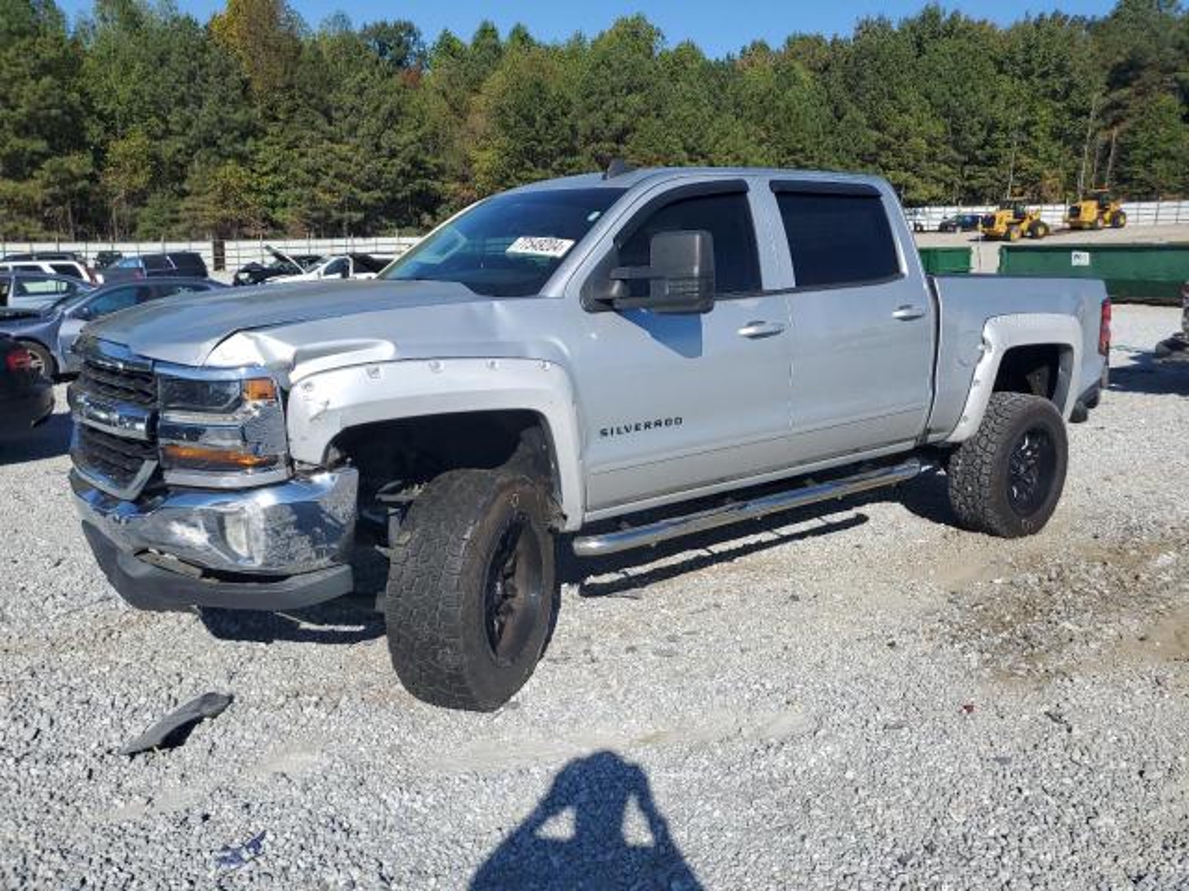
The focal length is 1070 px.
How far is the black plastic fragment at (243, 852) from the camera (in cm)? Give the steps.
Edge pixels: (215, 861), (265, 839)
True size ≈ 16.2 cm
Size in the image = √((265 - 215)² + (861 - 839)²) = 55 px
Distance from the camera = focal length · true size / size in the image = 1070 · 16.2 / 55 = 315.2 cm
